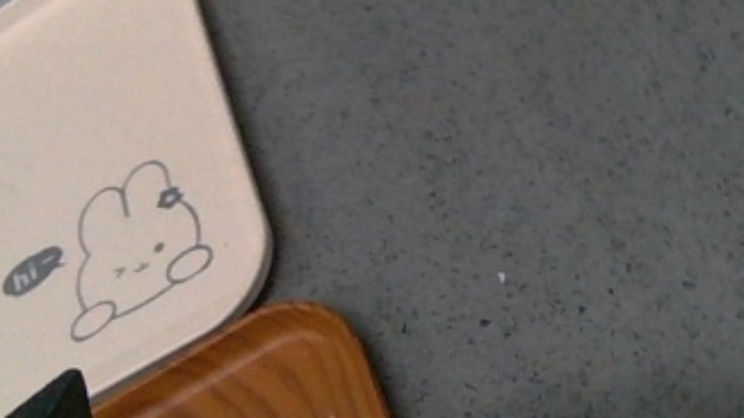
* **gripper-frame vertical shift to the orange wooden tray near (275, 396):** down: 0.145 m
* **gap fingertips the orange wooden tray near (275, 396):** 0.217 m
